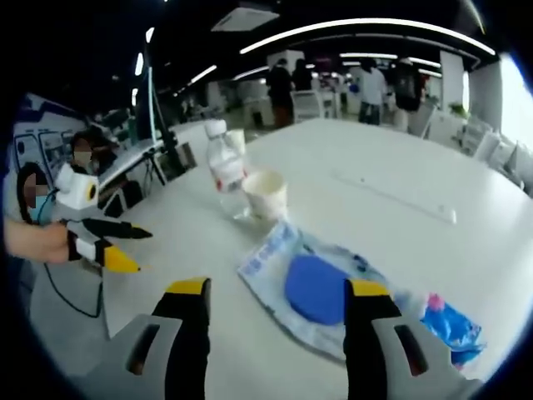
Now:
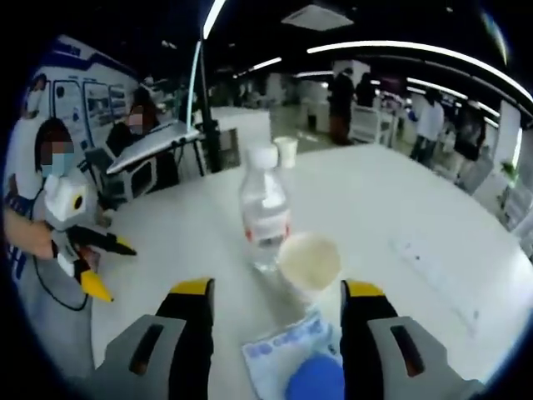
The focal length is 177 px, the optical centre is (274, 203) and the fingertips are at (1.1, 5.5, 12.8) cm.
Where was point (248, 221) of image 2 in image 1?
[216, 172]
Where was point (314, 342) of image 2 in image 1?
[292, 246]
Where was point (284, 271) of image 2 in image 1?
[248, 191]
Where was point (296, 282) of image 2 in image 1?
[257, 192]
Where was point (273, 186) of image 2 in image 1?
[227, 148]
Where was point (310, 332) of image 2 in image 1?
[284, 238]
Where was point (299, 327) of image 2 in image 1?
[274, 235]
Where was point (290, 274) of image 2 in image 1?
[253, 191]
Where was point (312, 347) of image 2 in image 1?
[292, 251]
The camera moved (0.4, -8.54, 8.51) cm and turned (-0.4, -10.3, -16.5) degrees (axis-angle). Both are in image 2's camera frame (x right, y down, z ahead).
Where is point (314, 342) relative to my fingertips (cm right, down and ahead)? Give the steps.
In image 1: (292, 246)
Lens distortion: too large to triangulate
Depth ≈ 14.7 cm
Right of the camera ≈ 4.4 cm
Down from the camera ≈ 15.4 cm
From the fingertips = (right, down, depth) − fingertips = (4.4, 15.4, 14.7) − (1.1, 5.5, 12.8) = (3.3, 9.9, 1.9) cm
Is that point where the fingertips would close? no
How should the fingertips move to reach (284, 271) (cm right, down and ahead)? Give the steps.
In image 1: (248, 191)
Lens distortion: small
Without the rotation = (248, 191) rotated by (0.4, 10.3, 16.5) degrees = (284, 188)
Shift in y = 188 − 271 = -83 px
Pixels from centre = 188 − 203 = -15 px
Depth = (focal length × move down − pixels from centre × move ahead) / shift = (177 × (-8.54) − (-15) × 8.51) / (-83) = (-1511.58 − (-127.65)) / (-83) = -1383.93 / (-83) = 16.7 cm
Right of the camera ≈ 1.0 cm
Down from the camera ≈ 6.8 cm
From the fingertips = (right, down, depth) − fingertips = (1.0, 6.8, 16.7) − (1.1, 5.5, 12.8) = (-0.1, 1.3, 3.9) cm
Is that point where the fingertips would close? no
